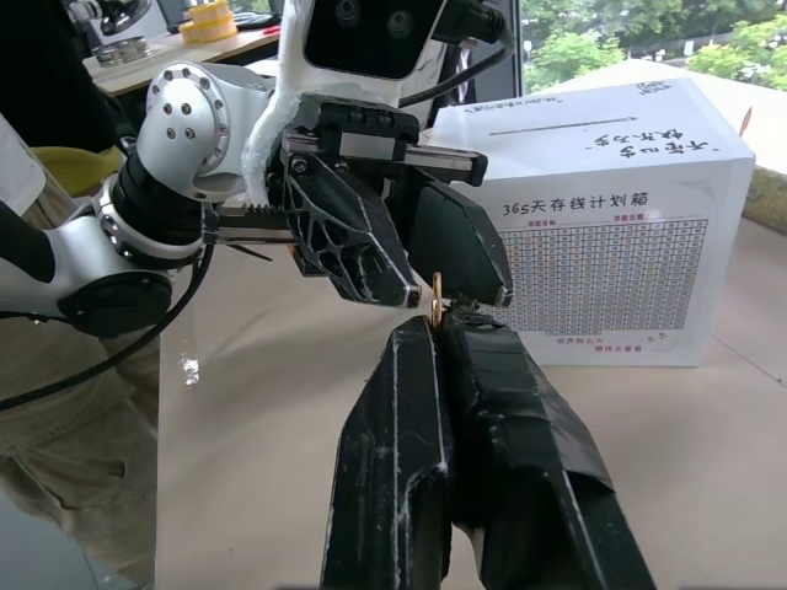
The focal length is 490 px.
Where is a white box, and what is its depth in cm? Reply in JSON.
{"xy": [616, 234], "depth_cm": 24.9}
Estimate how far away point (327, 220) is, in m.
0.123
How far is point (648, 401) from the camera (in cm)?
28.8
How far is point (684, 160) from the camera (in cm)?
22.7
